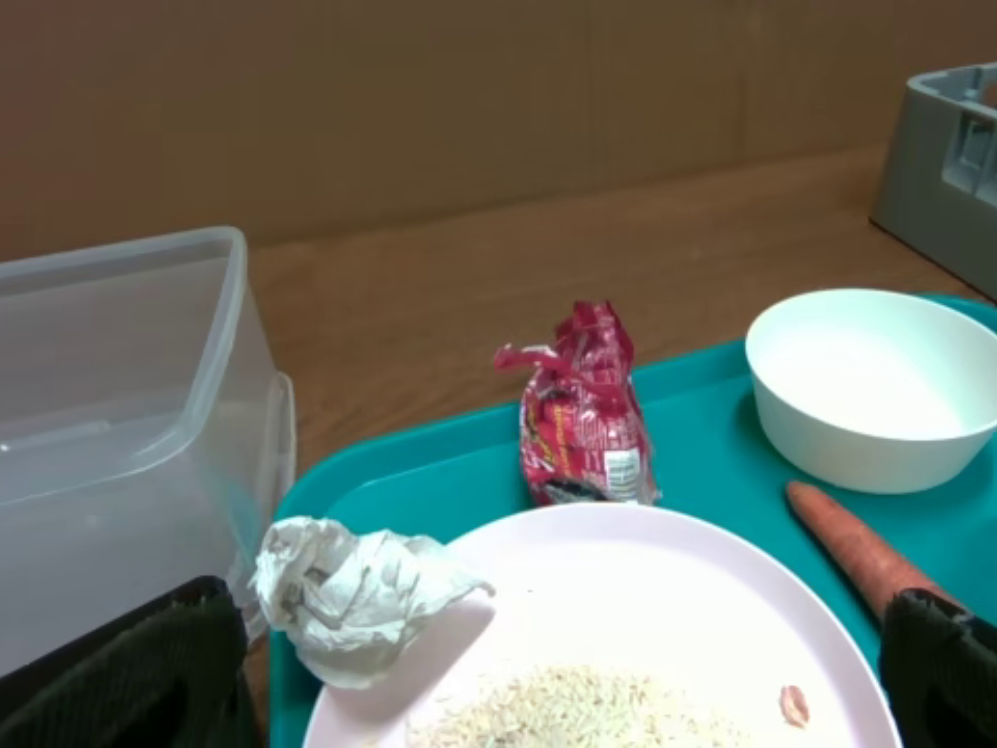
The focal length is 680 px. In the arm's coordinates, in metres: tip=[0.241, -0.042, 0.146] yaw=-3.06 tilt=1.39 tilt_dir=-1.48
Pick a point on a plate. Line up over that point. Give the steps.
Plate: pixel (707, 645)
Spot straight below the gripper: below the picture
Gap right in the picture: about 0.045 m
Gap up in the picture: about 0.084 m
Picture right, in the arm's axes = (cos(yaw), sin(yaw)) = (cos(-3.06), sin(-3.06)) = (-0.997, -0.082)
Picture up, in the arm's axes = (-sin(yaw), cos(yaw)) = (0.082, -0.997)
Move = gap right * picture right + gap up * picture up = 0.045 * (-0.997, -0.082) + 0.084 * (0.082, -0.997) = (-0.038, -0.087) m
New position = tip + move = (0.241, -0.042) + (-0.038, -0.087) = (0.203, -0.129) m
Length of the move = sqrt((-0.038)^2 + (-0.087)^2) = 0.095 m
Lined up before the move (within 0.02 m)? 0.095 >= 0.02, so no
